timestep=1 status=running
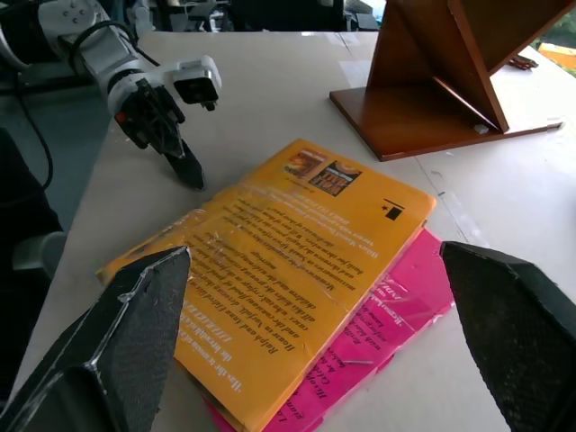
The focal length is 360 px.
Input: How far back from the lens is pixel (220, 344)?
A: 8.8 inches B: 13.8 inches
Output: A: 8.8 inches
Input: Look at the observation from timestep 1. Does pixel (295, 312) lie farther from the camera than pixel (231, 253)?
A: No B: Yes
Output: A: No
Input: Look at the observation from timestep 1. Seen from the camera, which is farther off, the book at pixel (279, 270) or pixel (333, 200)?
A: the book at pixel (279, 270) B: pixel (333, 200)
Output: B: pixel (333, 200)
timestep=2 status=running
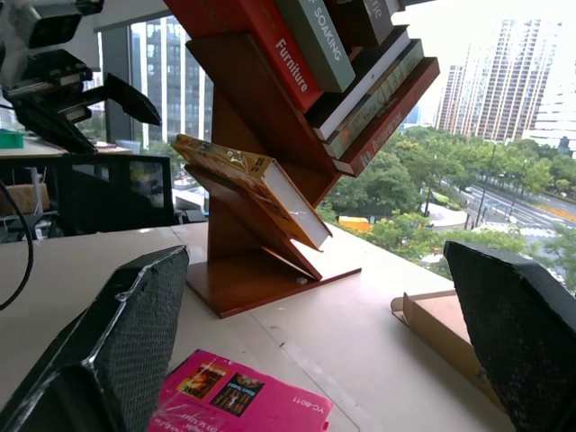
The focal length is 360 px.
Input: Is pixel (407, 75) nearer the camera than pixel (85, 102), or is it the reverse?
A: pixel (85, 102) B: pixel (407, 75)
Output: A: pixel (85, 102)
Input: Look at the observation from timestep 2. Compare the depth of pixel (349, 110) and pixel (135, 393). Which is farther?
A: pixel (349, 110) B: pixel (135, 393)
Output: A: pixel (349, 110)
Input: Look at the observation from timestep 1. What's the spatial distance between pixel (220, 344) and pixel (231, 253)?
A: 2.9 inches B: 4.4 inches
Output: A: 2.9 inches
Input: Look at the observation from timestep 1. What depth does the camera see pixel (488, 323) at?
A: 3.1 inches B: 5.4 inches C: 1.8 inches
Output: A: 3.1 inches
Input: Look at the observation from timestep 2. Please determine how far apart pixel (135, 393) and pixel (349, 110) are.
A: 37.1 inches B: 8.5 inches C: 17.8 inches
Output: C: 17.8 inches
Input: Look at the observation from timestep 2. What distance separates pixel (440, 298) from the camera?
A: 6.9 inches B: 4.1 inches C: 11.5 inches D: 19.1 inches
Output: D: 19.1 inches
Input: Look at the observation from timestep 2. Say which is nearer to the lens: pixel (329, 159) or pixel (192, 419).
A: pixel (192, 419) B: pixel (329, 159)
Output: A: pixel (192, 419)
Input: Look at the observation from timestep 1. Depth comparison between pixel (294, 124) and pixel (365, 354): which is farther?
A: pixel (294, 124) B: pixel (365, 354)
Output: A: pixel (294, 124)
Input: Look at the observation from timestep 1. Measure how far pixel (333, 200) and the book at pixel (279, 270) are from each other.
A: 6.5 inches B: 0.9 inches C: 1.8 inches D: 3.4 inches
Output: D: 3.4 inches
